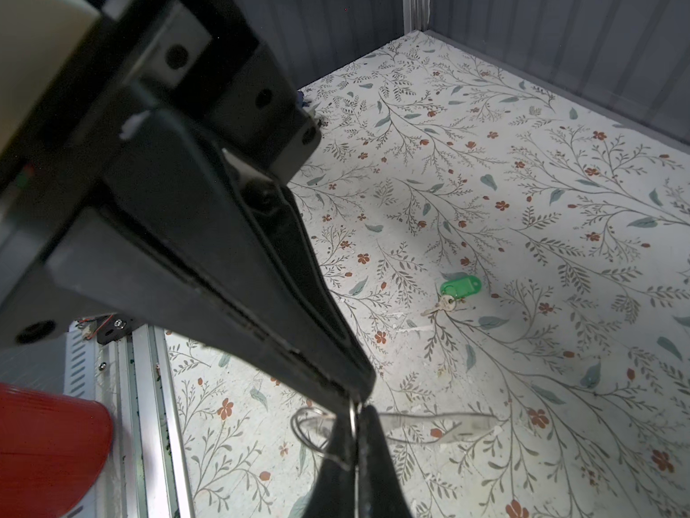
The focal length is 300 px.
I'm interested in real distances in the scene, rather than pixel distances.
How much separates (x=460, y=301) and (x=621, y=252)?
19.3cm

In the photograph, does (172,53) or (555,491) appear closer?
(172,53)

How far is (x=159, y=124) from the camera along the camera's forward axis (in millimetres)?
66

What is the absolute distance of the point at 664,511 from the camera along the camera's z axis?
8.86 inches

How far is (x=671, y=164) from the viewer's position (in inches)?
14.76

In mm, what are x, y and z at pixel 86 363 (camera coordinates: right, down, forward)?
(-336, 127, 411)

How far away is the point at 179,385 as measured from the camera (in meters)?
0.367

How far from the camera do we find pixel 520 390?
286 mm

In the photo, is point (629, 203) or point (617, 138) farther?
point (617, 138)

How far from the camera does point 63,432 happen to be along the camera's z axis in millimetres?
306

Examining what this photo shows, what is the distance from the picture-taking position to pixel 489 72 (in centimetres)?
56.4

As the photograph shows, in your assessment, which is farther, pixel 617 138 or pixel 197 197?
pixel 617 138

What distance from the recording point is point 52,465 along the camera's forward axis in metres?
0.293

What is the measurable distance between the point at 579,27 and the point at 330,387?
0.652m

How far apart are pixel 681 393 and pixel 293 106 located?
388mm

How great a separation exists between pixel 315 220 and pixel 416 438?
0.980ft

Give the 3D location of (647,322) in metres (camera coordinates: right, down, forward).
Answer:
(0.305, 0.060, 0.290)
